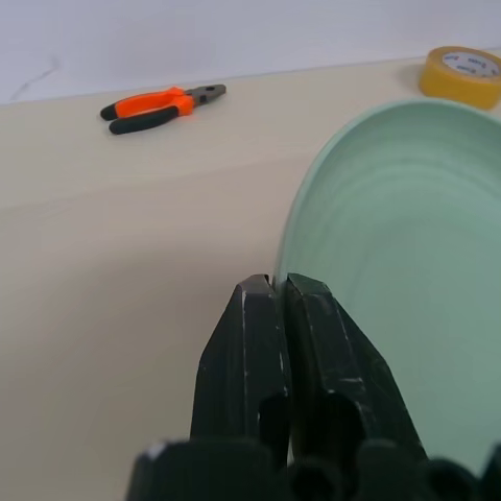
Prompt: Reading the photo right to left like a line of Arabic text, do you come to the yellow tape roll after or before the photo's centre?
A) after
B) before
Response: B)

Prompt: If only the right half of the picture were blacked out, would the yellow tape roll be mostly blacked out too?
A) no
B) yes
Response: B)

